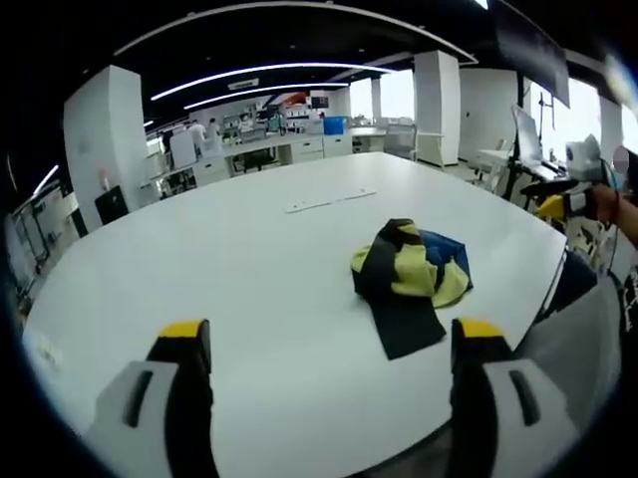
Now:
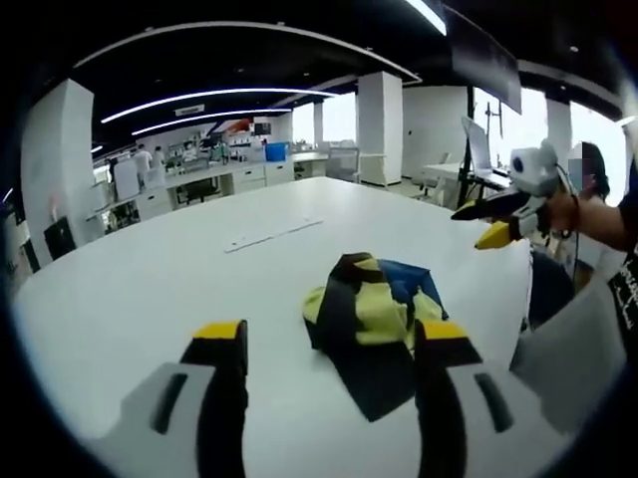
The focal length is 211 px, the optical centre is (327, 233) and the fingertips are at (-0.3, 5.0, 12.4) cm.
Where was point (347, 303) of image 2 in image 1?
[388, 259]
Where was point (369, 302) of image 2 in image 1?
[406, 259]
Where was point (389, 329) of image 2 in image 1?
[419, 284]
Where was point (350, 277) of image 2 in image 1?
[394, 238]
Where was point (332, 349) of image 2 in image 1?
[370, 294]
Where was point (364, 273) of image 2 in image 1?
[406, 236]
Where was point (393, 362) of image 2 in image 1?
[420, 313]
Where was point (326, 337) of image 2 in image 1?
[367, 284]
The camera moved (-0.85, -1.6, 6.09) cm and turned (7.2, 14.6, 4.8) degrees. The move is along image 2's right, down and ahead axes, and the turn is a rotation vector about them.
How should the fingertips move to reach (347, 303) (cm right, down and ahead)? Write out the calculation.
Same point in image 1: (388, 259)
Lens distortion: too large to triangulate
Estimated depth: about 24.9 cm
Right of the camera: about 2.4 cm
Down from the camera: about 8.7 cm
From the fingertips = (right, down, depth) - fingertips = (2.4, 8.7, 24.9) - (-0.3, 5.0, 12.4) = (2.7, 3.7, 12.5) cm
Between the fingers? no
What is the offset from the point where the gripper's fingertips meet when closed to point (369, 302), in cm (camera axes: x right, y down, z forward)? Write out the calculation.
Same point in image 1: (406, 259)
Lens distortion: too large to triangulate
Estimated depth: about 25.3 cm
Right of the camera: about 5.2 cm
Down from the camera: about 8.7 cm
From the fingertips = (right, down, depth) - fingertips = (5.2, 8.7, 25.3) - (-0.3, 5.0, 12.4) = (5.5, 3.7, 12.9) cm
Between the fingers? no
